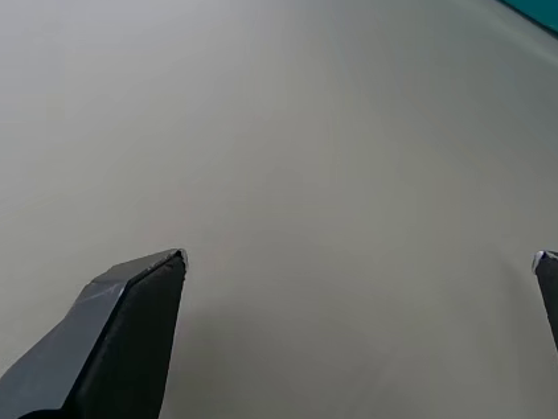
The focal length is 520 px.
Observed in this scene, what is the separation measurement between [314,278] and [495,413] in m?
0.047

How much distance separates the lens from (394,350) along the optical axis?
10.8cm

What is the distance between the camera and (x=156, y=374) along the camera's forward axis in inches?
3.28

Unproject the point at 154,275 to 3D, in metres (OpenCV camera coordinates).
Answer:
(-0.020, 0.011, 0.086)

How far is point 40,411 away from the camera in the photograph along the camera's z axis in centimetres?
5.8

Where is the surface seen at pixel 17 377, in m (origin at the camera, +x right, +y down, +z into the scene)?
(-0.031, 0.020, 0.063)

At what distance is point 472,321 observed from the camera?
0.360 feet

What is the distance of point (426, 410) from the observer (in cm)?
10.0

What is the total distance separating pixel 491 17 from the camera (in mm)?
193

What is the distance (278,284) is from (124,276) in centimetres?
4.3

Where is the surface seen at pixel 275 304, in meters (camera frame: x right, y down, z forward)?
(-0.001, 0.021, 0.113)

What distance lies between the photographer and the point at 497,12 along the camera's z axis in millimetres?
194

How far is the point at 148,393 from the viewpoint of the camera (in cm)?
8.0

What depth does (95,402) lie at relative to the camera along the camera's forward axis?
6.3 cm

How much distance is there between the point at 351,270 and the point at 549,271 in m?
0.042

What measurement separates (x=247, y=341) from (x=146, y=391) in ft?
0.105

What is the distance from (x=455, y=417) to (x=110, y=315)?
69 millimetres
